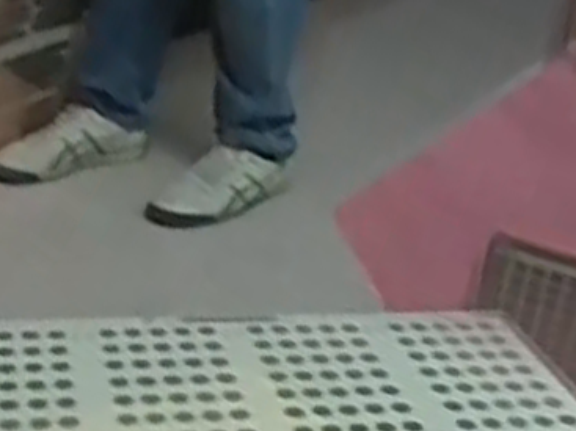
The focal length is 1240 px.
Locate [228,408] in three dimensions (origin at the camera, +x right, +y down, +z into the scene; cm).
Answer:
(-2.8, 9.1, 58.2)

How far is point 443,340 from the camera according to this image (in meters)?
0.66

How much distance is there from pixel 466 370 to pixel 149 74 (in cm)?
127.6

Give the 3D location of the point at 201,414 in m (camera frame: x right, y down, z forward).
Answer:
(-0.040, 0.092, 0.574)

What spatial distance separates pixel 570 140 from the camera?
2.541ft

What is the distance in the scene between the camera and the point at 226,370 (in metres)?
0.61

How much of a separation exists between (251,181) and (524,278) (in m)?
0.97

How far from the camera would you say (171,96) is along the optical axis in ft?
6.15

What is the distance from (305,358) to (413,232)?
218 mm

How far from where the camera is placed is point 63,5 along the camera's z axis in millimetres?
1771

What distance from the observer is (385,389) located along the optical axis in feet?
2.01

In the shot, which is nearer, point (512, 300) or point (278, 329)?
point (278, 329)

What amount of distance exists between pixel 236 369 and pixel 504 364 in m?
0.14

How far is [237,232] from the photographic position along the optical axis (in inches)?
64.64

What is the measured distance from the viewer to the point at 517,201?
2.631ft

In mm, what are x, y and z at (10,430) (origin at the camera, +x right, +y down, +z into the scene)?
(-124, 96, 547)

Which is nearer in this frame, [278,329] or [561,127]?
[278,329]

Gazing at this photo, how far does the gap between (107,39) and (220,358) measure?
4.110 ft

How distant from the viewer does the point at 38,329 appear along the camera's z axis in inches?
24.97

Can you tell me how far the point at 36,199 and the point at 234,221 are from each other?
291mm
